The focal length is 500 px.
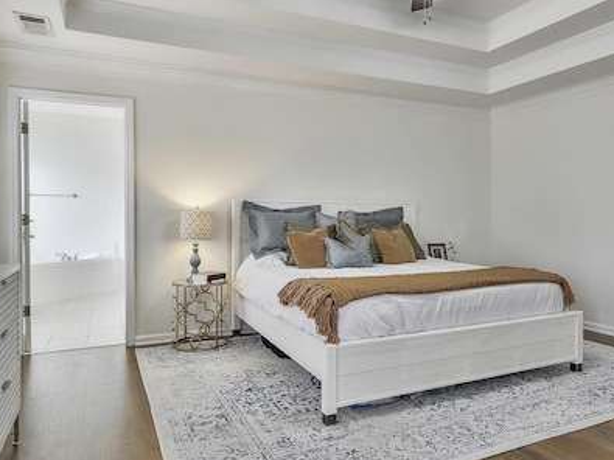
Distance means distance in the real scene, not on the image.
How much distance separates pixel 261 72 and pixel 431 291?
260cm

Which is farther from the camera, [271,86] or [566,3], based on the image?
[271,86]

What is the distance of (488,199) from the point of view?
6.02m

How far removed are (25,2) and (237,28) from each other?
4.75ft

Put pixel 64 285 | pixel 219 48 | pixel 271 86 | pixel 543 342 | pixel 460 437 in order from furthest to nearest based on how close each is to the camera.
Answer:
1. pixel 64 285
2. pixel 271 86
3. pixel 219 48
4. pixel 543 342
5. pixel 460 437

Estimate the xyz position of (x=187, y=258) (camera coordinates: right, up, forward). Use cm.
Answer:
(-106, -25, 462)

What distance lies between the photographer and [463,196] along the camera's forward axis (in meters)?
5.84

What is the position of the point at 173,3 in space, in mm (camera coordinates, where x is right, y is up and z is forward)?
(-943, 1615, 3650)

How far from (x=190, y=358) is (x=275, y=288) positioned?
1.06m

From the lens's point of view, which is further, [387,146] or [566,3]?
[387,146]

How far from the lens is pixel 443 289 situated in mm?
3034

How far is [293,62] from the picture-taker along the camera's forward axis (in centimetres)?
426

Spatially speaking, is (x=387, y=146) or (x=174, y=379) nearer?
(x=174, y=379)

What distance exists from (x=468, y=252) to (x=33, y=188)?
600 centimetres

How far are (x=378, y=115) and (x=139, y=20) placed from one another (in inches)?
100

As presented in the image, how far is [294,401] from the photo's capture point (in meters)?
3.05

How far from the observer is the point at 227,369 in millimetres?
3738

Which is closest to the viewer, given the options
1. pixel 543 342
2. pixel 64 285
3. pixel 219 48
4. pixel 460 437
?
pixel 460 437

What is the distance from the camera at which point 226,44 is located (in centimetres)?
407

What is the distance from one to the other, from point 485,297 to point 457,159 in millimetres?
2984

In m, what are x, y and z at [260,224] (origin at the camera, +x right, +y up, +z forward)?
(-0.40, 0.05, 4.49)

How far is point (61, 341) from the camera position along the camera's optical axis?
185 inches

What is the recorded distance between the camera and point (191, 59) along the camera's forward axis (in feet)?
13.9
